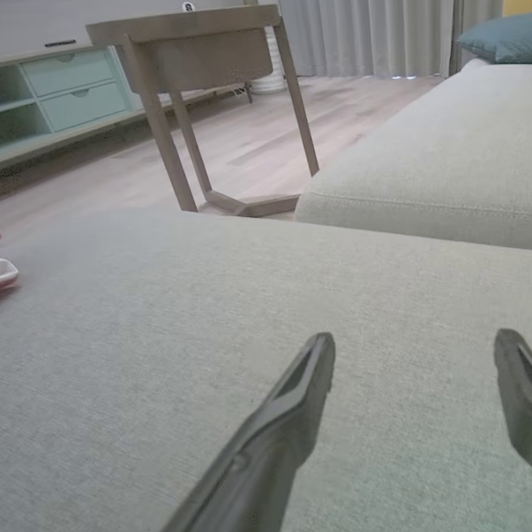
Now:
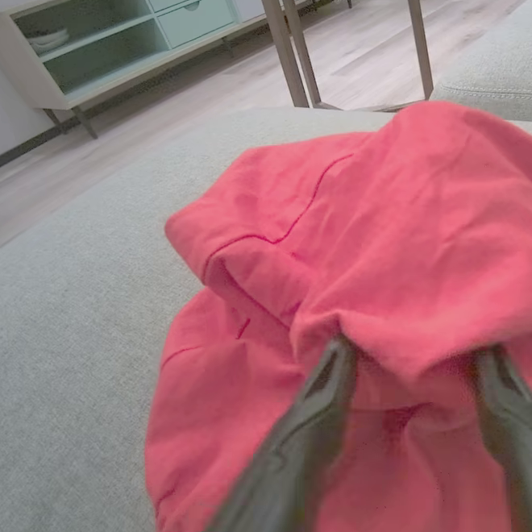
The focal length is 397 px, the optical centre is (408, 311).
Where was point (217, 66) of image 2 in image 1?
[106, 150]
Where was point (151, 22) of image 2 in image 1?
[33, 106]
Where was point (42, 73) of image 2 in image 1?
out of view
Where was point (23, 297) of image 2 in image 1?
out of view
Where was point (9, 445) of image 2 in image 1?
out of view
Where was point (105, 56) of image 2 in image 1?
out of view
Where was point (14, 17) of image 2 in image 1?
out of view
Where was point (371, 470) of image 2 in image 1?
out of view
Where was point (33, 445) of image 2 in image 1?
out of view
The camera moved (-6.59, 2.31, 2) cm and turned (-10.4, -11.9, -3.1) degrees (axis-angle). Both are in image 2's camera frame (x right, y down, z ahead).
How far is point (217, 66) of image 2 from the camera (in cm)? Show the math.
Match in image 1: (106, 150)
Lens distortion: too large to triangulate
Depth by eye ≈ 217.3 cm
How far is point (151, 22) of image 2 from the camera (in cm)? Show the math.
Match in image 1: (33, 106)
Lens distortion: too large to triangulate
Depth by eye ≈ 176.9 cm
